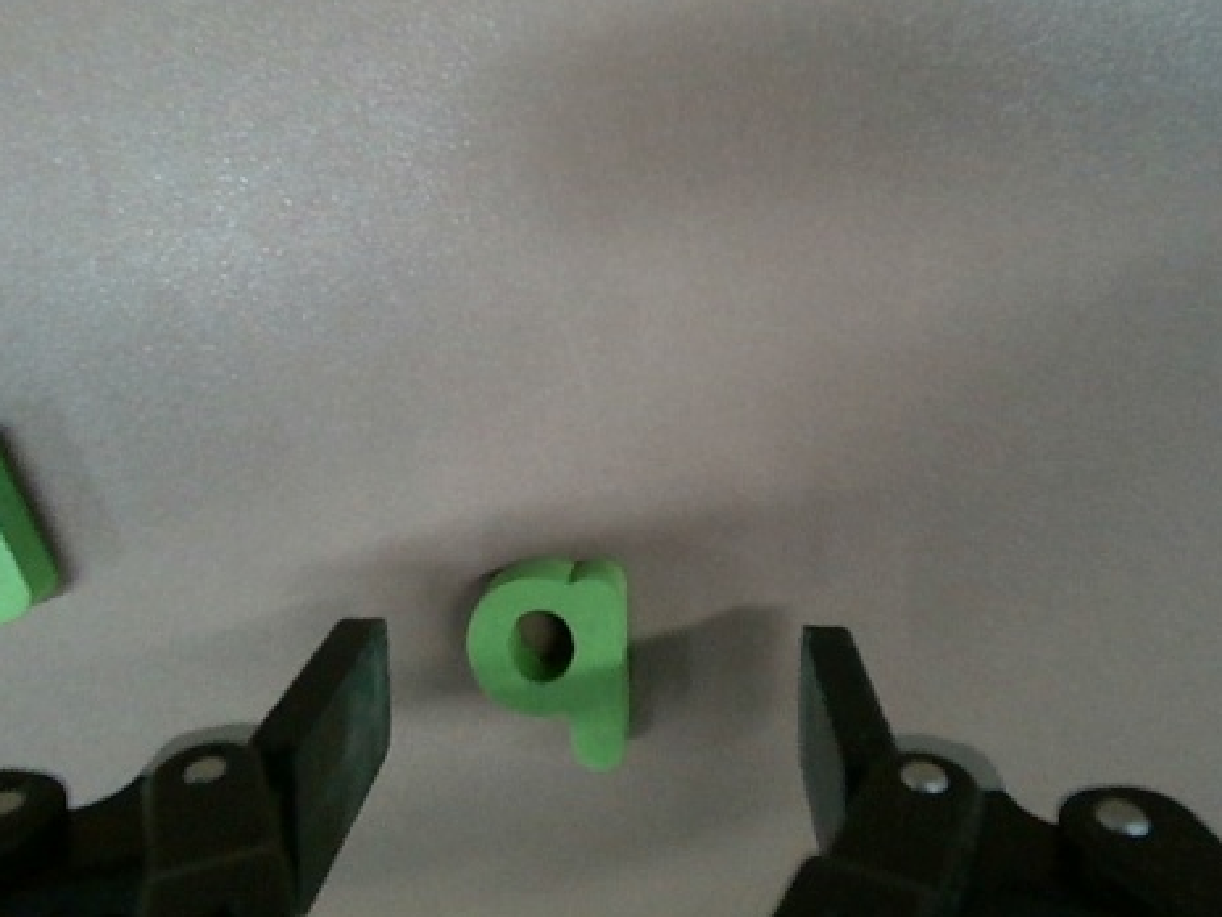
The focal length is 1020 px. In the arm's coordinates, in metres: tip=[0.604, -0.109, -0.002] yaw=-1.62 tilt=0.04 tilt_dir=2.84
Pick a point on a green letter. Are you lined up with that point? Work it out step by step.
Green letter: pixel (549, 646)
Going straight down, the gripper lands at: (592, 697)
Offset right in the image ≈ -0.007 m
Offset up in the image ≈ 0.008 m
Image right, in the arm's axes = (cos(yaw), sin(yaw)) = (cos(-1.62), sin(-1.62)) = (-0.049, -0.999)
Image up, in the arm's axes = (-sin(yaw), cos(yaw)) = (0.999, -0.049)
Move = offset right × image right + offset up × image up = -0.007 × (-0.049, -0.999) + 0.008 × (0.999, -0.049) = (0.008, 0.007) m
New position = tip + move = (0.604, -0.109) + (0.008, 0.007) = (0.612, -0.102) m
Length of the move = √(0.008² + 0.007²) = 0.011 m
Lined up (within 0.02 m)? 0.011 < 0.02, so yes
